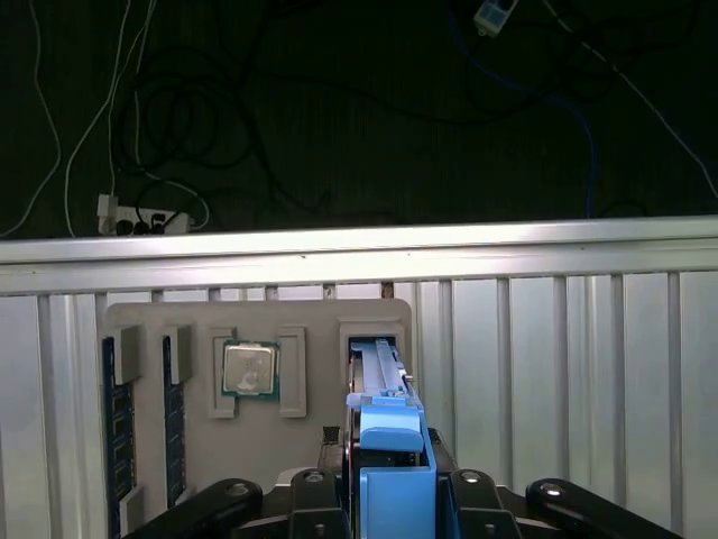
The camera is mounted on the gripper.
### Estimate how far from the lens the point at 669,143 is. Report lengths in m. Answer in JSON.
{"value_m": 1.135}

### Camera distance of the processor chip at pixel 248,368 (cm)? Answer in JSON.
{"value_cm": 28.8}

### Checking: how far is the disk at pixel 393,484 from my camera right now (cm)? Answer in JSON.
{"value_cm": 11.5}

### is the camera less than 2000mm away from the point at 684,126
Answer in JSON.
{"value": true}

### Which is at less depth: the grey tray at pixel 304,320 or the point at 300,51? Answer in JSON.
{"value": "grey tray at pixel 304,320"}

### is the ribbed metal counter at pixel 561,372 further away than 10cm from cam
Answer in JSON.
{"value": true}

